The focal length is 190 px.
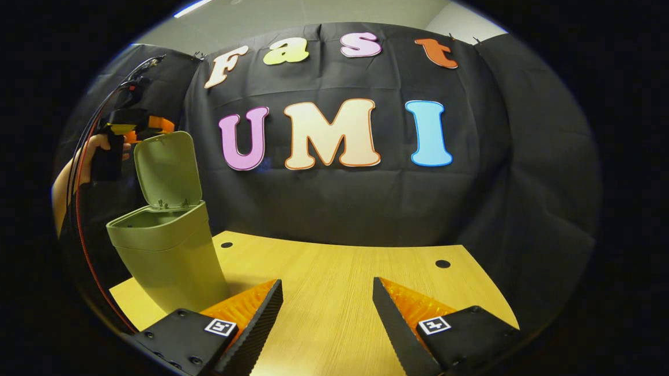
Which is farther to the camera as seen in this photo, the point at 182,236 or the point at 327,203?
the point at 327,203

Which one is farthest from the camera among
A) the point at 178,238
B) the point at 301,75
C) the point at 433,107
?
the point at 301,75

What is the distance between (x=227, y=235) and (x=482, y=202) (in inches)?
45.33

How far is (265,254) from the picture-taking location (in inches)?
24.06

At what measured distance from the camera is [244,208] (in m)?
0.80

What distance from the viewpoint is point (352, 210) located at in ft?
2.29

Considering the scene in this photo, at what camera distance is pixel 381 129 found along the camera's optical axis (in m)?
0.65

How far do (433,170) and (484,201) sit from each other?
28.6 cm

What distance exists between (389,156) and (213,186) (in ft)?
2.72

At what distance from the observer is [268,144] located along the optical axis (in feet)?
2.42

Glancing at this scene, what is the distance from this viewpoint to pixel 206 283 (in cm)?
26.0

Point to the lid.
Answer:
(168, 170)

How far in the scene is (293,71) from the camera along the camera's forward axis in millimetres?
695

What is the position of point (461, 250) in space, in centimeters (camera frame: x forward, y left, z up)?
(58.4, -50.7, -25.6)

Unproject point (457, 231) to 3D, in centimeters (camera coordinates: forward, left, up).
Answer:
(62.8, -49.9, -17.8)

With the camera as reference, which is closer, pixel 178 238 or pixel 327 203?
pixel 178 238

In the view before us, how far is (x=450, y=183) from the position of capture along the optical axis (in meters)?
0.61

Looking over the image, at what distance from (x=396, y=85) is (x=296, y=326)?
914 millimetres
